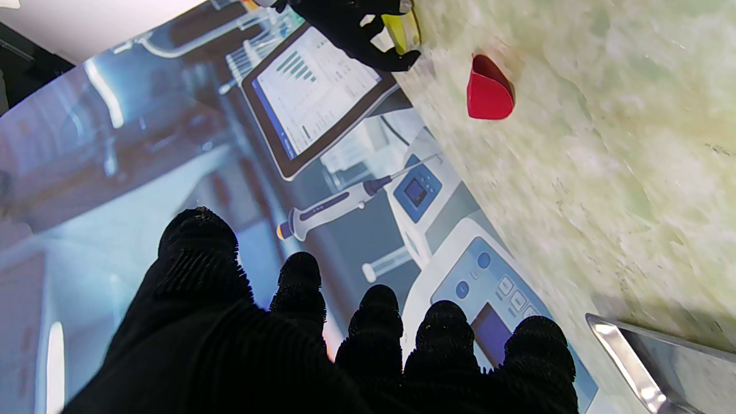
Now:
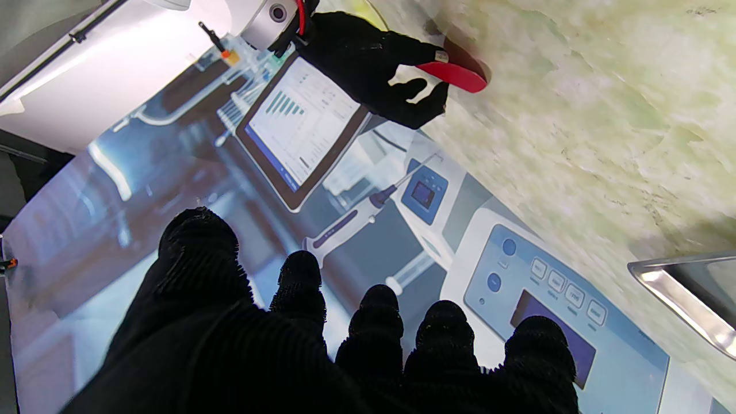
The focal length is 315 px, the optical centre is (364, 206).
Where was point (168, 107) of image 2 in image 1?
[175, 40]
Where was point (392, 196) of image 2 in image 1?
[385, 187]
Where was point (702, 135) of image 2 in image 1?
[683, 241]
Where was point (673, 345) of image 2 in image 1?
[604, 381]
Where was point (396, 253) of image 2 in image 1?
[377, 243]
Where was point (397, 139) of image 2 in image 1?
[402, 131]
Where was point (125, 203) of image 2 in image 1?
[115, 131]
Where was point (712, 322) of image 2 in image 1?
[642, 379]
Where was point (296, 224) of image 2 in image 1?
[287, 193]
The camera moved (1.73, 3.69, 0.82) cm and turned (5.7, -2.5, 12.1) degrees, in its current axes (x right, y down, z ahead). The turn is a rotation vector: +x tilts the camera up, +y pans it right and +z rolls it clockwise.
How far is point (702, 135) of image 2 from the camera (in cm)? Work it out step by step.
Same point in image 1: (683, 241)
Lens distortion: too large to triangulate
Depth ≈ 17.3 cm
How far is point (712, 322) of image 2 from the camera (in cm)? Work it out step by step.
Same point in image 1: (642, 379)
Lens distortion: too large to triangulate
Depth ≈ 28.3 cm
